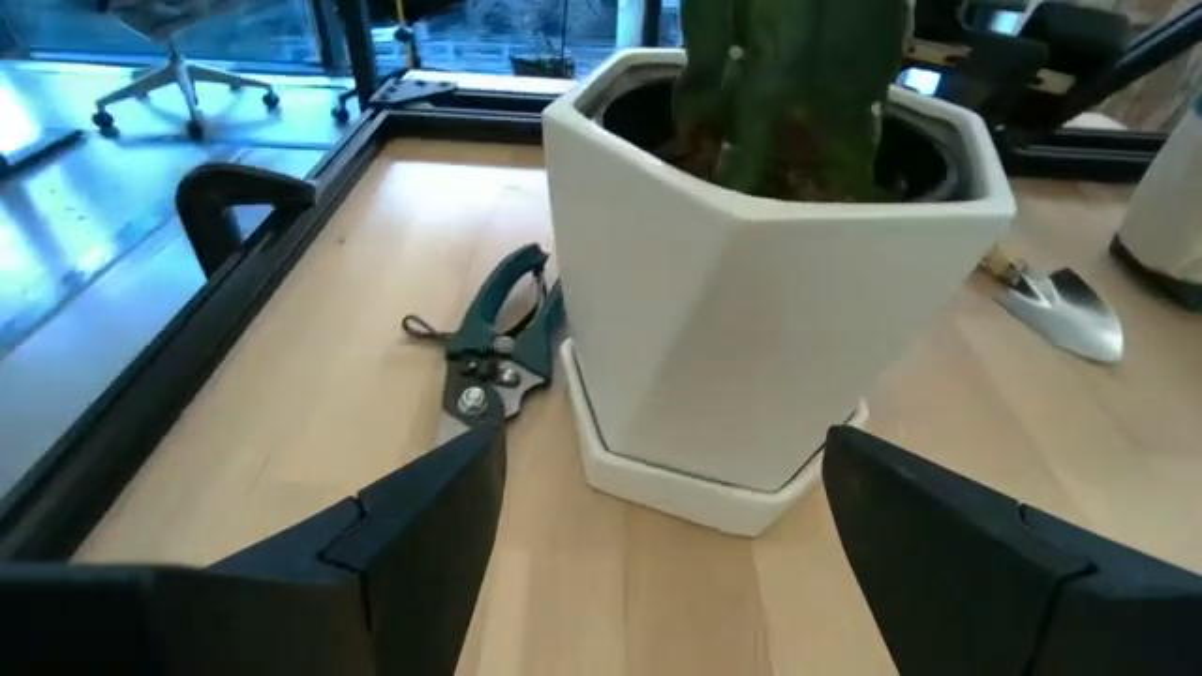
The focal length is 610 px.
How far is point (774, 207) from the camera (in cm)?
14.3
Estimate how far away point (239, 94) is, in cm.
284.7
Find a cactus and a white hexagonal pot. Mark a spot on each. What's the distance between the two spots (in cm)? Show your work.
Cactus: at (795, 59), depth ≈ 16.2 cm
White hexagonal pot: at (754, 301), depth ≈ 15.9 cm
Difference in the image plane ≈ 6.6 cm
Depth difference = 16.2 - 15.9 = 0.3 cm
Total distance = √(difference in the image plane² + depth difference²) = √(6.6² + 0.3²) = 6.6 cm
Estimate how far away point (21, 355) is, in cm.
149.8
